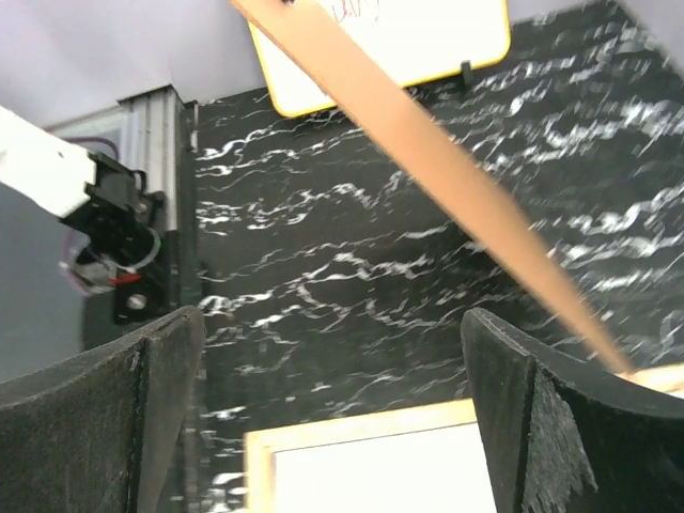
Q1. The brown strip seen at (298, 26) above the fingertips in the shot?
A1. yep

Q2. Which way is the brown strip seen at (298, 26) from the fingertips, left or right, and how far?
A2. left by 0.9 inches

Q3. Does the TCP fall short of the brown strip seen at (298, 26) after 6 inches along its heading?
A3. yep

